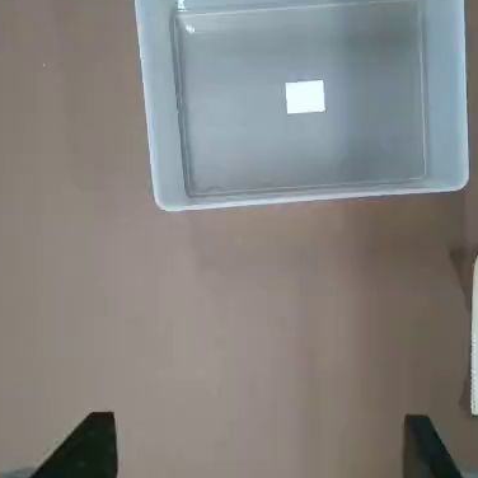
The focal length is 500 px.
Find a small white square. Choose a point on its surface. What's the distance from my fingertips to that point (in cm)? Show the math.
Where the fingertips would meet: pixel (263, 422), depth: about 15.6 cm
Small white square: pixel (307, 95), depth: about 59.0 cm
Ahead = object depth - fingertip depth = 59.0 - 15.6 = 43.4 cm
Right of the fingertips: about 2.9 cm
Down from the fingertips: about -25.0 cm
Total distance = sqrt(ahead^2 + right^2 + down^2) = sqrt(43.4^2 + 2.9^2 + (-25.0)^2) = 50.2 cm
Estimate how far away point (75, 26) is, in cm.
57.8
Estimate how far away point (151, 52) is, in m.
0.513
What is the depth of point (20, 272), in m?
0.615
